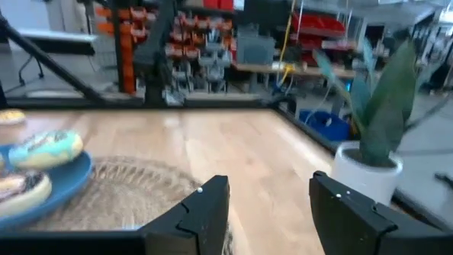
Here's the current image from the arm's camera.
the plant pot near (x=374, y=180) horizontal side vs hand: right
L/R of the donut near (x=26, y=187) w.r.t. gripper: left
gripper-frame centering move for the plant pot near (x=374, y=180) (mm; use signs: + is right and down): (167, 119)
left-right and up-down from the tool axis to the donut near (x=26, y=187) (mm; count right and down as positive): (-265, 95)
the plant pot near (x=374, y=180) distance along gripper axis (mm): 207
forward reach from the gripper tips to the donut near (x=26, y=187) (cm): 14.8
